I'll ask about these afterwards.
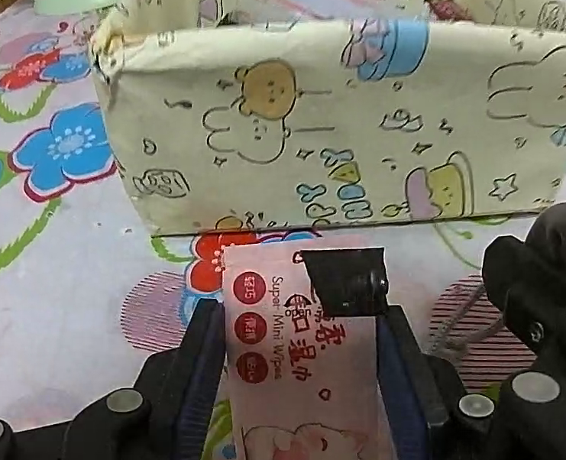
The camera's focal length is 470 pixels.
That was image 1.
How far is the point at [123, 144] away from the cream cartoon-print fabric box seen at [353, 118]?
8.3 cm.
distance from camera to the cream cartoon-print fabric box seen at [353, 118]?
15.9 cm.
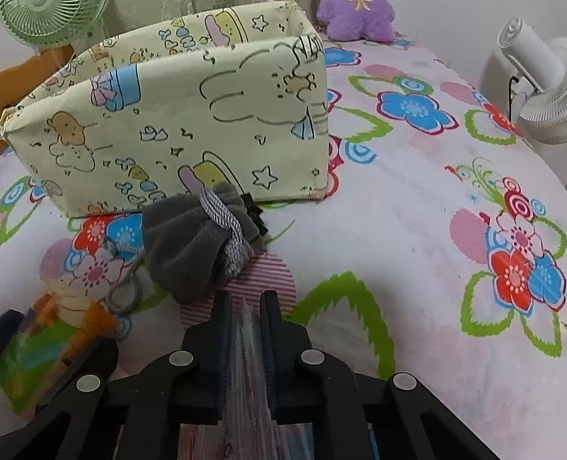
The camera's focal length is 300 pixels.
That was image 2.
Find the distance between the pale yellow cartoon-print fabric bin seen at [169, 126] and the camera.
13.1 cm.
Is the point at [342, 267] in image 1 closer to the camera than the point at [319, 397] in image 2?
No.
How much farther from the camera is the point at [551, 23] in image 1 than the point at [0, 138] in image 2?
5.6 cm.
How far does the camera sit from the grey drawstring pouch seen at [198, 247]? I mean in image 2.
12.4 cm.
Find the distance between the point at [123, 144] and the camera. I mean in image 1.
16.2 cm.
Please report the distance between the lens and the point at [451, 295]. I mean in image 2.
13.2 cm.
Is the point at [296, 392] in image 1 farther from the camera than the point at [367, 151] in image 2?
No.
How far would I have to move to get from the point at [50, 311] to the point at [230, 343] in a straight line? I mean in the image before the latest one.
10.9 cm.
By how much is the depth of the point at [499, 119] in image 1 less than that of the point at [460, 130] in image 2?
6.1 cm.
